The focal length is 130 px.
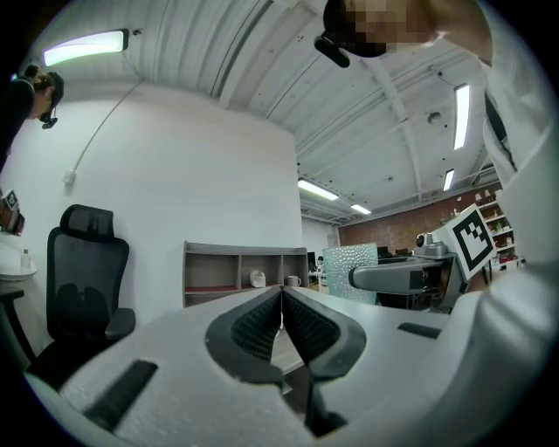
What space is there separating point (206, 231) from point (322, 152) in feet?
7.125

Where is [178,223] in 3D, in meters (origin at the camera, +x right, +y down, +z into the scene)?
(-0.619, 0.001, 0.690)

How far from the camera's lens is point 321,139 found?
1.800 meters

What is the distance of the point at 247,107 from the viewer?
126.5 centimetres

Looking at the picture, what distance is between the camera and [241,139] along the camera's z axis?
110.8 centimetres

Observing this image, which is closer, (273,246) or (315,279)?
(273,246)

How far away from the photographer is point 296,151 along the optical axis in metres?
2.066

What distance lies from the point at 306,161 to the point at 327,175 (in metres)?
0.700

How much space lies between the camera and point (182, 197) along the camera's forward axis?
732mm

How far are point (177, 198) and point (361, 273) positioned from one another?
0.968 metres

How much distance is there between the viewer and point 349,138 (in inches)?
67.79

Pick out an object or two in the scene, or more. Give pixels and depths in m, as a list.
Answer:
- shelf [230,272]: 0.809 m

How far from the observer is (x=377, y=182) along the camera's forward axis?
2.828 meters

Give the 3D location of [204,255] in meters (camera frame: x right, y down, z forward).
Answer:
(-0.467, 0.202, 0.741)

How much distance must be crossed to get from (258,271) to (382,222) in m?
5.332

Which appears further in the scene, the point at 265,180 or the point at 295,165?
the point at 295,165

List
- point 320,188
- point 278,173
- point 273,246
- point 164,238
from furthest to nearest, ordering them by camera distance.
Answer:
point 320,188, point 278,173, point 273,246, point 164,238

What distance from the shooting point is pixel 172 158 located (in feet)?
2.371
